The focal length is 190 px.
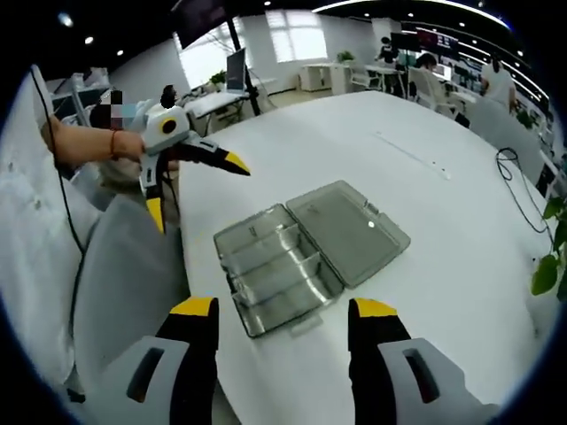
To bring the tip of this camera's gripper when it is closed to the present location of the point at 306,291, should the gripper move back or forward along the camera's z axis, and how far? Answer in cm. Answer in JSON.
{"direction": "forward", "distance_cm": 10.5}

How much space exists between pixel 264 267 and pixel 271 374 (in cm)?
15.3

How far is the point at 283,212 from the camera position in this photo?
11.28 inches

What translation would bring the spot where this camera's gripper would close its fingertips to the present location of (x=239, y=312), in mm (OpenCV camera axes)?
(-53, 44, 57)

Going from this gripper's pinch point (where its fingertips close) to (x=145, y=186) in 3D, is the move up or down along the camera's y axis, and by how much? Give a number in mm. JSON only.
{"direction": "up", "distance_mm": 103}

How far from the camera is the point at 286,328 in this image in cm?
20.2

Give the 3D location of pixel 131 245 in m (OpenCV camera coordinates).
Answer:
(-0.254, 0.049, 0.232)

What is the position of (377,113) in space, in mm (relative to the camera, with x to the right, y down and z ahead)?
(377, -414, 605)

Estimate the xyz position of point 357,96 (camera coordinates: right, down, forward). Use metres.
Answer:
(0.394, -0.643, 0.804)

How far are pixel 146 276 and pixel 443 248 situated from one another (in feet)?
1.571

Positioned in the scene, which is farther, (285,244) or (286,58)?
(286,58)

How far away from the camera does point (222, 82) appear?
2486 millimetres

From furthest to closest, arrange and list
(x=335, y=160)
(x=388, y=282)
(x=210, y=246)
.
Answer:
(x=335, y=160) > (x=210, y=246) > (x=388, y=282)

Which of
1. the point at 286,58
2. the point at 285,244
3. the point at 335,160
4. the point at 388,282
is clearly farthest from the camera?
the point at 286,58

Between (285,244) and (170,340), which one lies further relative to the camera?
(285,244)

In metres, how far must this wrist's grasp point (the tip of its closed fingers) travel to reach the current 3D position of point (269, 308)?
0.116

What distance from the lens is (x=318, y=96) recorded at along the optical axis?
352.2cm

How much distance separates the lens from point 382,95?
833mm

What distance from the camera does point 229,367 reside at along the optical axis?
0.173m

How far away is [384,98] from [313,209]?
94.0 cm

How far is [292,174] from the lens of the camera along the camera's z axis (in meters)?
0.405

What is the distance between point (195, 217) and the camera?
1.220 ft

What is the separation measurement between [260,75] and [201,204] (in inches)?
193.77

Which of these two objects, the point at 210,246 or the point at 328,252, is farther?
the point at 210,246

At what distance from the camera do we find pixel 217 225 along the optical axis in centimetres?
34.4

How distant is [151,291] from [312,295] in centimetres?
24.0

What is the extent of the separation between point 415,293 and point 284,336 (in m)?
0.183
